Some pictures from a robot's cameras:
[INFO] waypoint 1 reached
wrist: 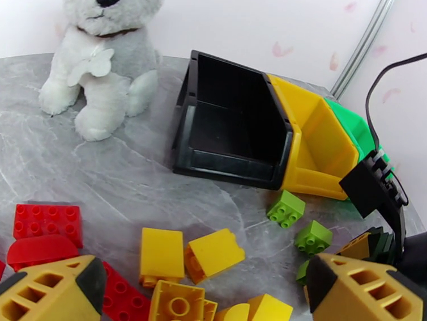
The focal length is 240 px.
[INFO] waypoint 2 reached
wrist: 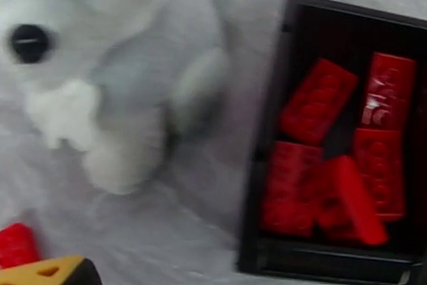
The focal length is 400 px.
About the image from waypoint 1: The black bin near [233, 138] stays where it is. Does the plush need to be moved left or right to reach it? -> right
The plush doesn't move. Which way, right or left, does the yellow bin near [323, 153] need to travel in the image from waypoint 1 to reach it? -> left
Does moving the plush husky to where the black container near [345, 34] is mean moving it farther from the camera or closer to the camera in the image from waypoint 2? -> farther
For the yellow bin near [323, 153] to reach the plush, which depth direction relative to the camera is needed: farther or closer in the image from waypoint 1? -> closer
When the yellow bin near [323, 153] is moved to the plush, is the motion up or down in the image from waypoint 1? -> up
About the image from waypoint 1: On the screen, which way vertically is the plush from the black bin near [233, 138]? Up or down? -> up
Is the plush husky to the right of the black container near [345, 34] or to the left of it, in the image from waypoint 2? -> left
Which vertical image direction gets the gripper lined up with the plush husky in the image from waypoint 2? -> up
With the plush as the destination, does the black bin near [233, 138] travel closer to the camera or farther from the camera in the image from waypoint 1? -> closer
